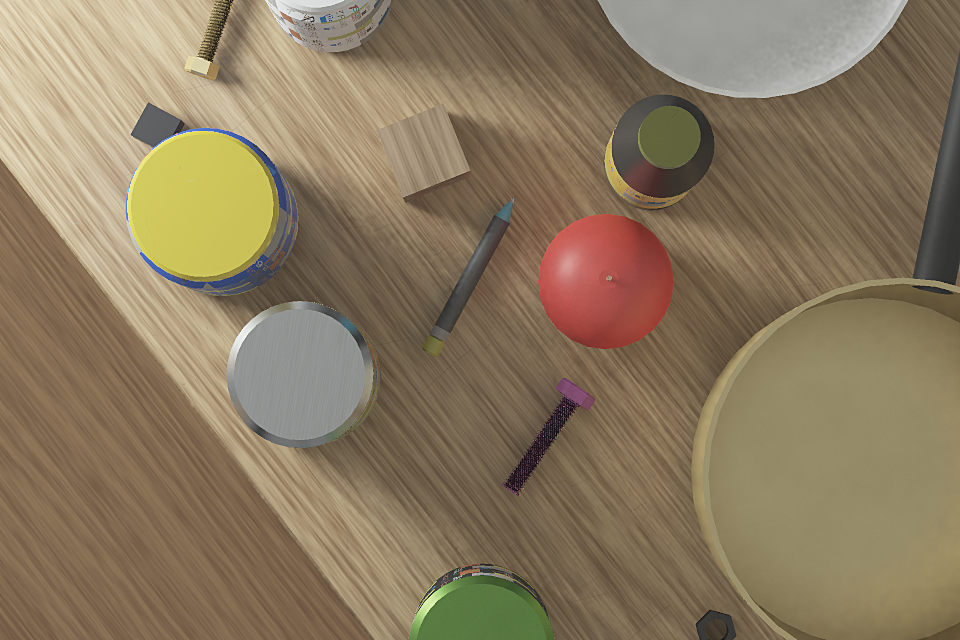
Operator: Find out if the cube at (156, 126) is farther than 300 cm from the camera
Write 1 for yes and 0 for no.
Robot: 0
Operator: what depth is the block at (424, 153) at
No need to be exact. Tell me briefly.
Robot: Somewhere near 146 cm.
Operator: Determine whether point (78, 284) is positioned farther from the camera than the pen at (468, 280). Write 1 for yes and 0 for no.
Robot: 1
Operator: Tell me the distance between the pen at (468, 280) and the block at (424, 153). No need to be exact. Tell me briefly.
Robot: Best guess: 8 cm.
